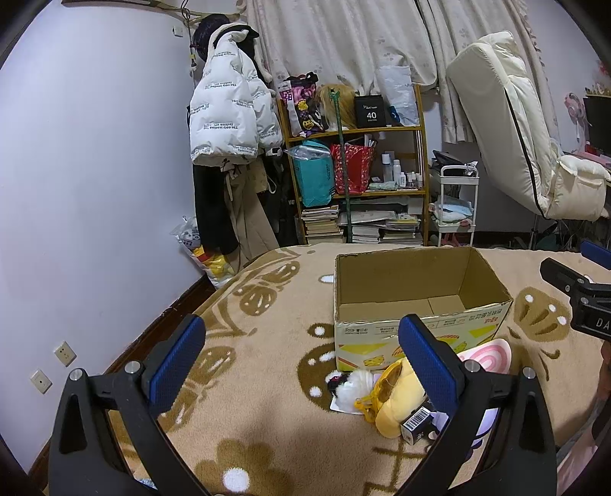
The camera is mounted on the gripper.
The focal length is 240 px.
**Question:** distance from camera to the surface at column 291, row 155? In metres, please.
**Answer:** approx. 1.071 meters

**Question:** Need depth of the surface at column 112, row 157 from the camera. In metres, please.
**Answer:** approx. 0.765 meters

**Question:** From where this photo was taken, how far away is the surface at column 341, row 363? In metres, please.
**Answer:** approx. 0.285 meters

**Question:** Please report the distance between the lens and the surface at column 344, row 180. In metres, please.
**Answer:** approx. 1.057 meters

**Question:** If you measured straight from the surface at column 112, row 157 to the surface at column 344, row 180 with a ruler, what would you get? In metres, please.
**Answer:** approx. 1.123 meters

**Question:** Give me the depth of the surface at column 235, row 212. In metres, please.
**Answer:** approx. 1.168 meters

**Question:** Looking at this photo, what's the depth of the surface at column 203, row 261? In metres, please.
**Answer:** approx. 1.178 meters

